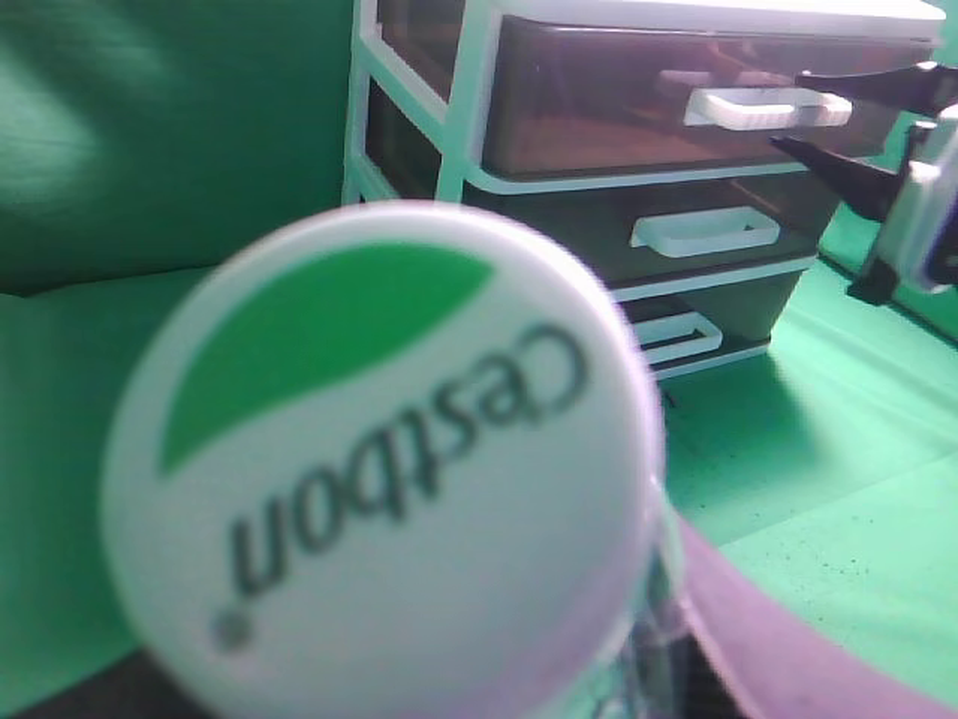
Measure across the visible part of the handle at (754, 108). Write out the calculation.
True span ≈ 10.4 cm
Endpoints: (684, 110), (852, 107)
Apparent span = sqrt((852 - 684)^2 + (110 - 107)^2) = 168 px
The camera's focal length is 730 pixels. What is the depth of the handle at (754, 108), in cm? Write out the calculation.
Depth = focal length * true span / apparent span = 730 * 10.4 / 168 = 45.2 cm
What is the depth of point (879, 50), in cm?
47.1
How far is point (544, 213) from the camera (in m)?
0.432
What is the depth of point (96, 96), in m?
0.507
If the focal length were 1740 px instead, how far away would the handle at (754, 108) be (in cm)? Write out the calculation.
Depth = focal length * true span / apparent span = 1740 * 10.4 / 168 = 107.7 cm
